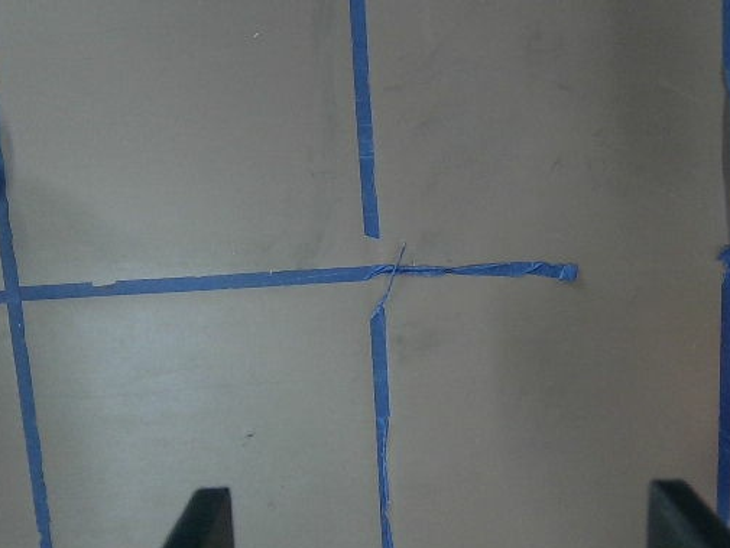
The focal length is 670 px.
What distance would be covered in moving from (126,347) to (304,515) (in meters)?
0.17

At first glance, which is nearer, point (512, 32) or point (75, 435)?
point (512, 32)

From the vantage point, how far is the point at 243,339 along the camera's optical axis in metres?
0.46

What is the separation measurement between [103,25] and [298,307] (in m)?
0.22

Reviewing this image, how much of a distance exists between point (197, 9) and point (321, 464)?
313mm

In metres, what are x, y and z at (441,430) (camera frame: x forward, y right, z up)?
(0.464, 0.053, -0.108)

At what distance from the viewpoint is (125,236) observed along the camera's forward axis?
0.45 m

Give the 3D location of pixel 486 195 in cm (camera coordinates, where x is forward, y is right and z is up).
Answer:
(43.7, 8.0, 5.1)

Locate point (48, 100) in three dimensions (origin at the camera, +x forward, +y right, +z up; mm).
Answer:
(436, -204, 112)

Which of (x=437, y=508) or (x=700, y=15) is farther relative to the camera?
(x=437, y=508)

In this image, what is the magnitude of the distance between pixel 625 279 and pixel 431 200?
140mm

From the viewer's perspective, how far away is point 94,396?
0.47m

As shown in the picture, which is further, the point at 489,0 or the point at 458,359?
the point at 458,359

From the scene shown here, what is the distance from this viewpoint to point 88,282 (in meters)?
0.46

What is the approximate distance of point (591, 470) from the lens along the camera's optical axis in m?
0.47

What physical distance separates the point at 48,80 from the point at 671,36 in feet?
1.31

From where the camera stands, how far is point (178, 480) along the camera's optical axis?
476 millimetres

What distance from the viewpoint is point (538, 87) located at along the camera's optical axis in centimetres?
42.4

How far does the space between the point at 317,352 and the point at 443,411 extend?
3.75 inches

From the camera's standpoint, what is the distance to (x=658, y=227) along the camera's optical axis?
436 mm

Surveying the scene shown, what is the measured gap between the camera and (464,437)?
0.46 meters
